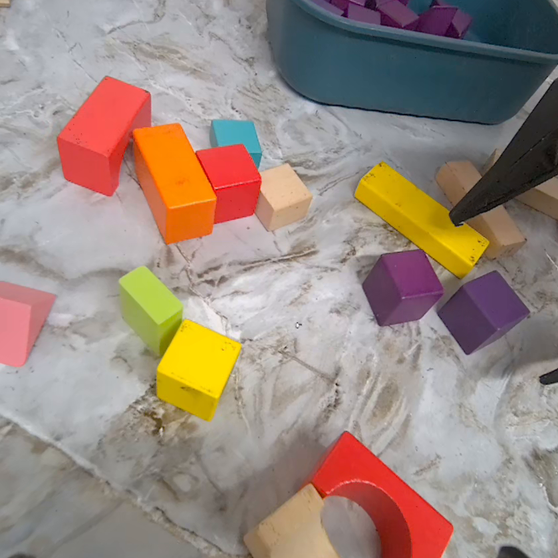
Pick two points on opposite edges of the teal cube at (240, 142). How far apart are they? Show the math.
Actual span ≈ 3.2 cm
Opposite edges: (211, 141), (259, 143)
Apparent span = √((259 - 211)² + (143 - 141)²) = 48 px
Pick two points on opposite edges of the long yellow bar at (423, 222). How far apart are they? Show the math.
Actual span ≈ 8.9 cm
Opposite edges: (364, 176), (476, 262)
Apparent span = √((476 - 364)² + (262 - 176)²) = 141 px
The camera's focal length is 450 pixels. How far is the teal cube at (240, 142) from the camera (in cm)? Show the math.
Distance = focal length × actual span / apparent span = 450 × 3.2 / 48 = 30.0 cm
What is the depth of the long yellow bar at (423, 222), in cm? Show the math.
Distance = focal length × actual span / apparent span = 450 × 8.9 / 141 = 28.4 cm
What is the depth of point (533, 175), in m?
0.254
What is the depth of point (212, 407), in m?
0.199
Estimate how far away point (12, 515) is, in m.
0.179
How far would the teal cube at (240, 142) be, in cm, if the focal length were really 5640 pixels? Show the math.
Distance = focal length × actual span / apparent span = 5640 × 3.2 / 48 = 376.0 cm
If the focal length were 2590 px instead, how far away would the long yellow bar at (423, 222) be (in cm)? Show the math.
Distance = focal length × actual span / apparent span = 2590 × 8.9 / 141 = 163.5 cm
